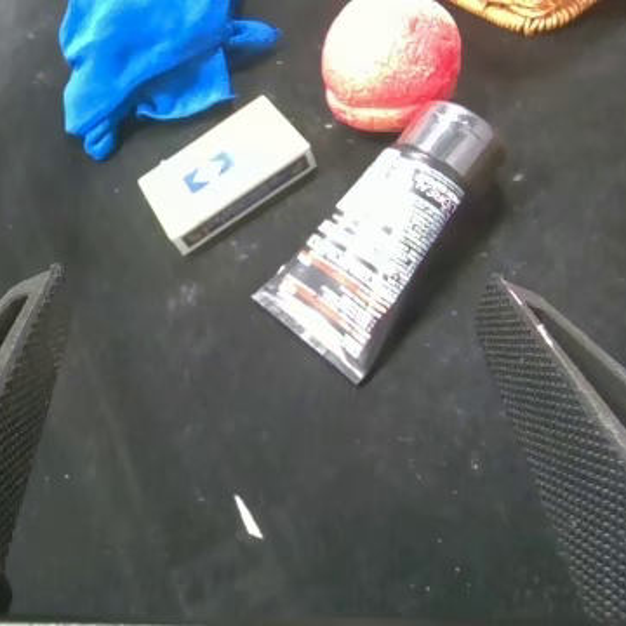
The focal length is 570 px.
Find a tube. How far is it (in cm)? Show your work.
Location: (383, 235)
Opposite edges: (304, 343), (487, 124)
Apparent size = √((487 - 304)² + (343 - 124)²) = 285 px
True size ≈ 13.0 cm
Distance = focal length × true size / apparent size = 570 × 13.0 / 285 = 26.0 cm
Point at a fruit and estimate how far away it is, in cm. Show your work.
Location: (392, 61)
Opposite edges: (320, 66), (459, 66)
Apparent size = 459 - 320 = 139 px
True size ≈ 7.0 cm
Distance = focal length × true size / apparent size = 570 × 7.0 / 139 = 28.7 cm
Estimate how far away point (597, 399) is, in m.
0.087
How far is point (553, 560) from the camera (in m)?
0.203
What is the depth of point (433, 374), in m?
0.252
